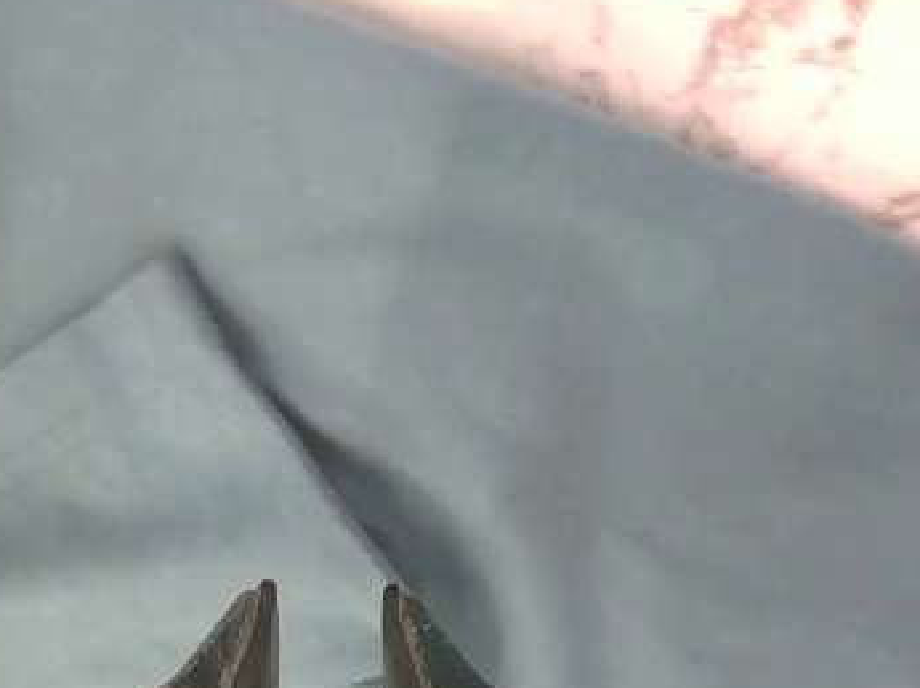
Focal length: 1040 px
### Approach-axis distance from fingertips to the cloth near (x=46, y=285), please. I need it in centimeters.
10.1 centimeters.

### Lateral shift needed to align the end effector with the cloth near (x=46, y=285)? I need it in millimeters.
Left 62 millimeters.

